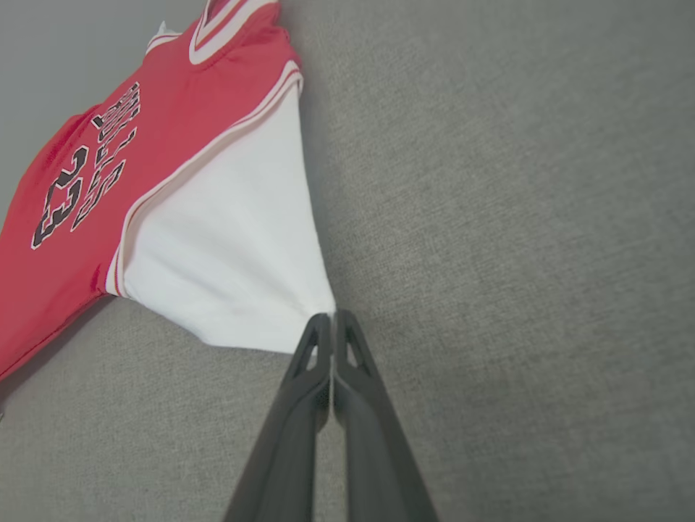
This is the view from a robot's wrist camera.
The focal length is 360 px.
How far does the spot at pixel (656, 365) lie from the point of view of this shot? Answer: ~8.7 centimetres
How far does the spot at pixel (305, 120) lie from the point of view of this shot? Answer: ~16.8 centimetres
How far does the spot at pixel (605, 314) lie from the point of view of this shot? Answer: ~9.5 centimetres
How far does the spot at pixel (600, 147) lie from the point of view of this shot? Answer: ~10.8 centimetres
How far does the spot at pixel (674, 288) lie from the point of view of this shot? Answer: ~9.0 centimetres
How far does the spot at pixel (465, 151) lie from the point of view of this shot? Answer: ~12.7 centimetres
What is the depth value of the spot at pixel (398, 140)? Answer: ~14.0 centimetres
